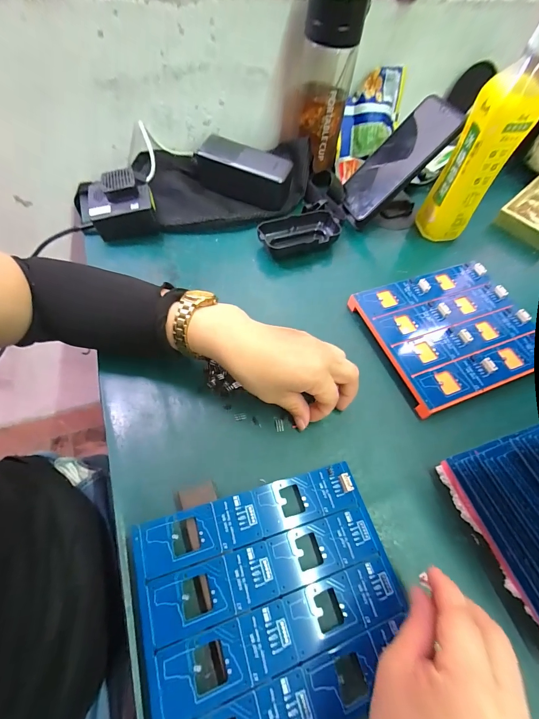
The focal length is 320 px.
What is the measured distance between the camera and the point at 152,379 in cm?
33.3

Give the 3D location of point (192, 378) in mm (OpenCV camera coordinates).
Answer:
(-81, 22, 336)

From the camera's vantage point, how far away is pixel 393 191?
1.425 feet

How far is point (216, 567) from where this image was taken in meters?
0.228

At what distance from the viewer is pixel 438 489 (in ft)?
0.951

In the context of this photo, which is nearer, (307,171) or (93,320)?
(93,320)

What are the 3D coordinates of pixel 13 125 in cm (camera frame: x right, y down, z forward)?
(-33.6, -30.2, 44.4)

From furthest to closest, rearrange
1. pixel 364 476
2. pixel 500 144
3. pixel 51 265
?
pixel 500 144
pixel 51 265
pixel 364 476

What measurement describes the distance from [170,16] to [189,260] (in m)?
0.263

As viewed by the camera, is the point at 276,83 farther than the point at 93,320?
Yes

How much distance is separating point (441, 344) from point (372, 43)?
445 mm

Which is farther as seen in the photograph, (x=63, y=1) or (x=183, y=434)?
(x=63, y=1)

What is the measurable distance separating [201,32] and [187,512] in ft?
1.775

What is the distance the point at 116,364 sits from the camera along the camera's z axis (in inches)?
13.21

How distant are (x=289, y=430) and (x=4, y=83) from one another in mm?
530

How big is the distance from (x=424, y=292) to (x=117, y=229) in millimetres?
397

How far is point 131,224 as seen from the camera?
1.402 ft

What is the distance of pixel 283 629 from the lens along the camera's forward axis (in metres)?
0.214

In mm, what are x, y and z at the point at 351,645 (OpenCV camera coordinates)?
(59, 207, 215)

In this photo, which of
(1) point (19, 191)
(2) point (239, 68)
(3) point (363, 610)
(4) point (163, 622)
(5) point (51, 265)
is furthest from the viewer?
(1) point (19, 191)

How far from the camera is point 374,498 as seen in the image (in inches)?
11.07

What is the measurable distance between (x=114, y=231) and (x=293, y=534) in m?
0.414

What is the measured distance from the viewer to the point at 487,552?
0.259 metres
